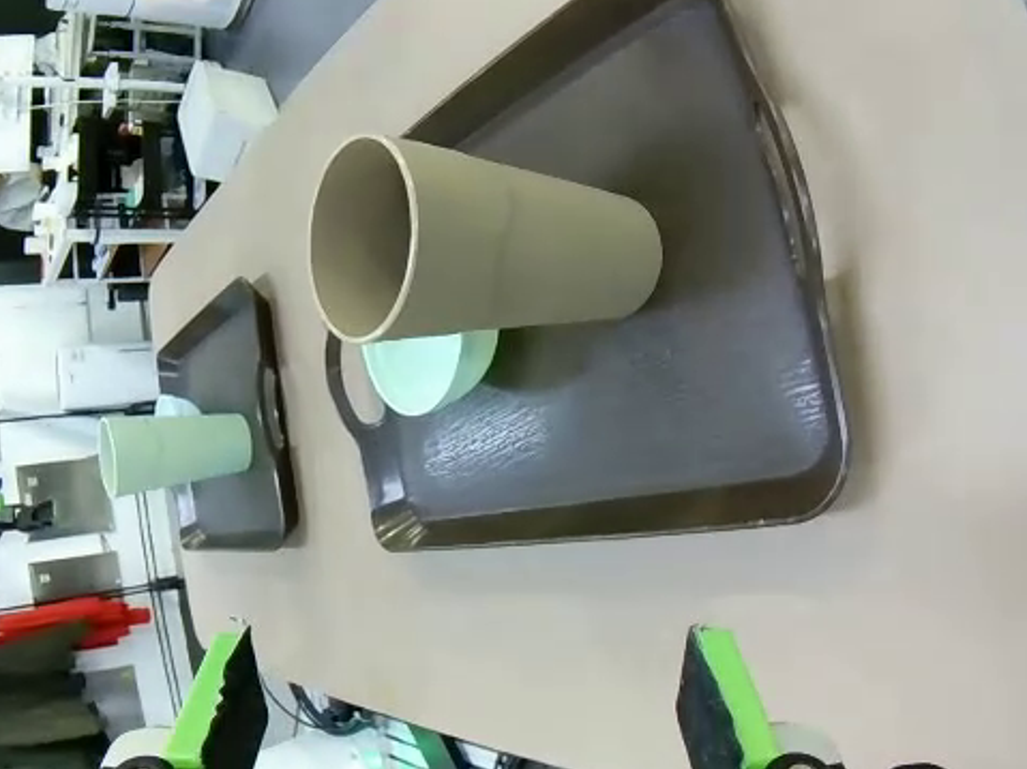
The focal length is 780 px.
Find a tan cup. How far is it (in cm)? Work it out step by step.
Position in the image: (483, 249)
Edge pixels: (485, 159), (485, 330)
Size in pixels = 330 - 159 = 171 px
Real size ≈ 7.1 cm
Distance from the camera = focal length * real size / size in pixels = 780 * 7.1 / 171 = 32.4 cm
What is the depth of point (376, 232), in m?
0.352
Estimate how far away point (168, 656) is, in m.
4.111
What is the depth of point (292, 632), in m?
0.812
